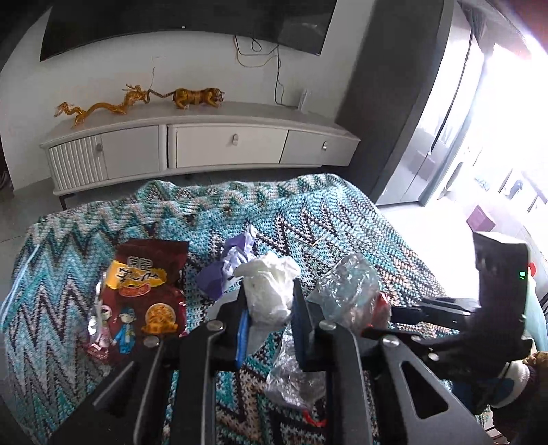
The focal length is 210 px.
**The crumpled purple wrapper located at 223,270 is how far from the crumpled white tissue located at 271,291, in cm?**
7.5 cm

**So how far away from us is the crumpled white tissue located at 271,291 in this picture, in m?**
0.104 m

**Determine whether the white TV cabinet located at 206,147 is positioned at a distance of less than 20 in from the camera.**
no

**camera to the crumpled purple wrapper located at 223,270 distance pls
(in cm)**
16.7 cm

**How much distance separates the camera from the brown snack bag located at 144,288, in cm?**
15.4 cm

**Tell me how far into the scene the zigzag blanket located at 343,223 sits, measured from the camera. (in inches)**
12.2 in

